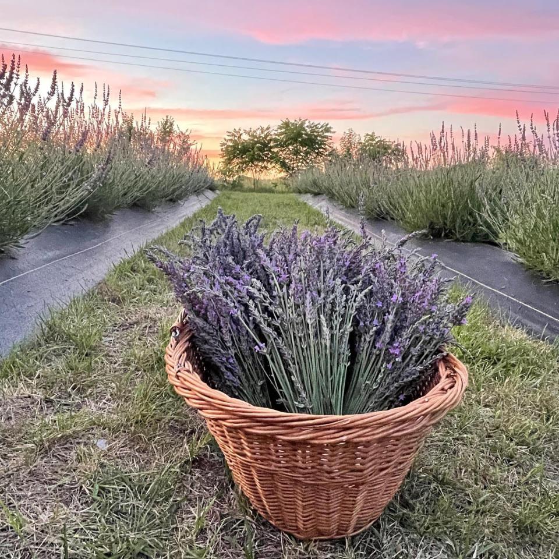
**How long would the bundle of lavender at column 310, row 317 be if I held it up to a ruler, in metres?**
0.469m

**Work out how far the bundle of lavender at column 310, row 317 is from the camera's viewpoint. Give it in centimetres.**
97.1cm

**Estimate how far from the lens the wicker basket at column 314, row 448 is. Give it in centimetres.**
87.7cm

